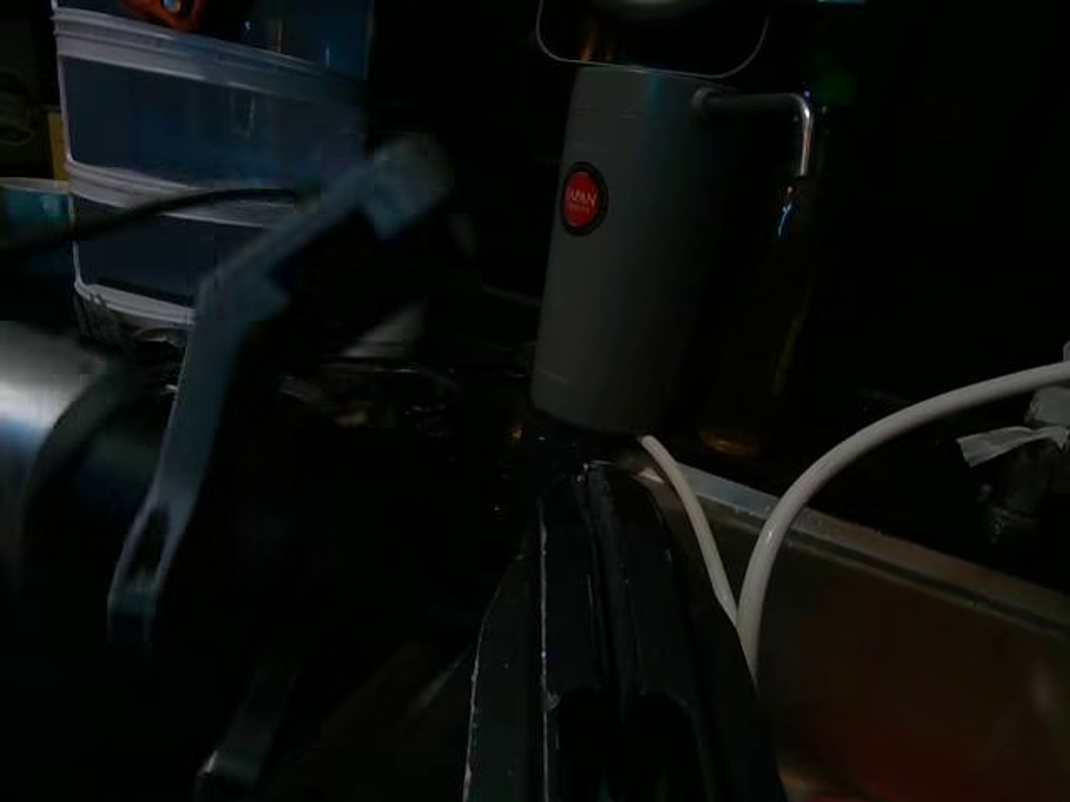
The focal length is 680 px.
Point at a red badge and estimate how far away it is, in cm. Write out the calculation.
Location: (585, 199)
Opposite edges: (583, 164), (583, 233)
Apparent span = 233 - 164 = 69 px
Real span: about 4.5 cm
Depth = focal length * real span / apparent span = 680 * 4.5 / 69 = 44.3 cm
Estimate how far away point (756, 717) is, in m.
0.067
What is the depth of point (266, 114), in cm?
53.1
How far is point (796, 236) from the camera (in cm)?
44.6
